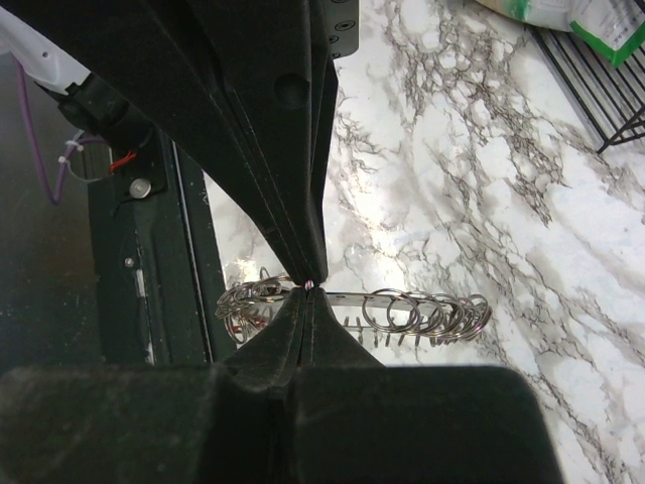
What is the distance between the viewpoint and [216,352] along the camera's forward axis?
0.46 m

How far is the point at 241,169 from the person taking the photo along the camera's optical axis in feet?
0.34

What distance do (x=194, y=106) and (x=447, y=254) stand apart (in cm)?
40.4

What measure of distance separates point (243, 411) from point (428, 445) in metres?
0.02

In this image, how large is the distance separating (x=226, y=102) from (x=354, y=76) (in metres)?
0.50

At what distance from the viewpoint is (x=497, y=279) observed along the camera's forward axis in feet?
1.43

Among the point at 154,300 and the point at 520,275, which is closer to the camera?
the point at 520,275

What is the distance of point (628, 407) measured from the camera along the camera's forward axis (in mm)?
381

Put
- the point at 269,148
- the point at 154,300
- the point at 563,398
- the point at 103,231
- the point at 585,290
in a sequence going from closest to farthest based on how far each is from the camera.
the point at 269,148
the point at 563,398
the point at 585,290
the point at 154,300
the point at 103,231

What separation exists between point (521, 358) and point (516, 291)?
70 millimetres

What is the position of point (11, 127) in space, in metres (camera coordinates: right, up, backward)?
(-0.483, 0.179, -0.602)

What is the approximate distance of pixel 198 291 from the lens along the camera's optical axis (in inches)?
19.00

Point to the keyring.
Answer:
(428, 312)

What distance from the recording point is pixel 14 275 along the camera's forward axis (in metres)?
0.52

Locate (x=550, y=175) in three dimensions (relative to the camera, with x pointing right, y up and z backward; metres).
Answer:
(0.267, 0.081, -0.464)

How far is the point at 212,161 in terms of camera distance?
10.2 cm

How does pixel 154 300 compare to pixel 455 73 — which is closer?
pixel 154 300

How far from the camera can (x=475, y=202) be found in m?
0.47

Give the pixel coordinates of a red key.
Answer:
[260, 323]
